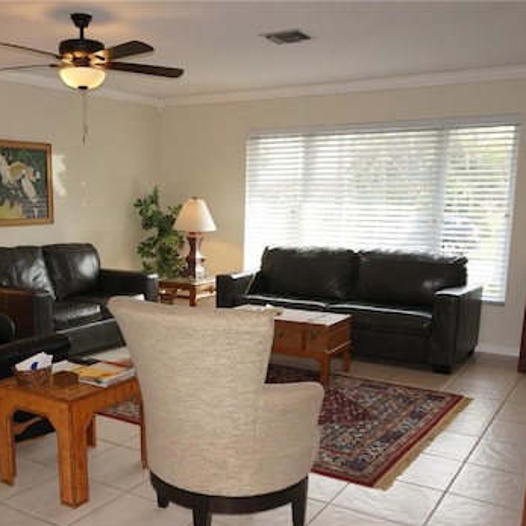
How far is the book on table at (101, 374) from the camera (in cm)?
318.6
